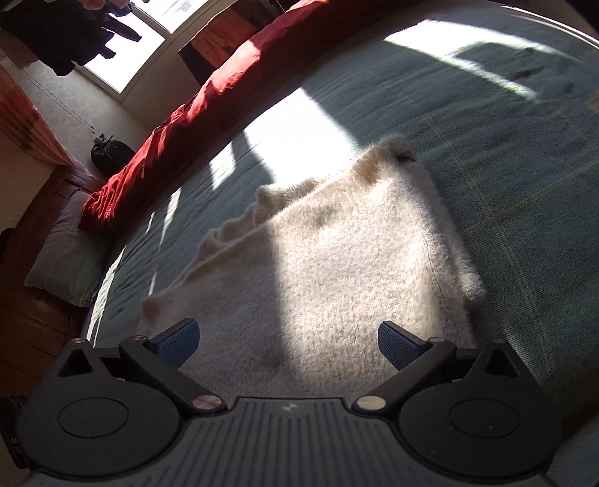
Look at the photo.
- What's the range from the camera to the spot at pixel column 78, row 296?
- Somewhere near 0.983 metres.
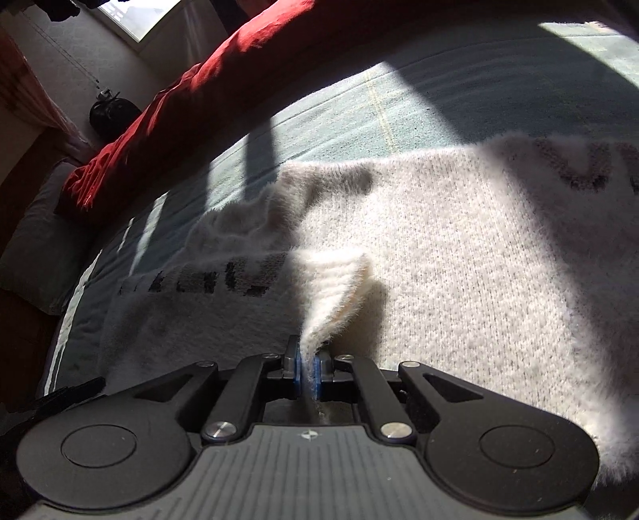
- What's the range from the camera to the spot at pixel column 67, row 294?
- Somewhere near 0.832 metres.
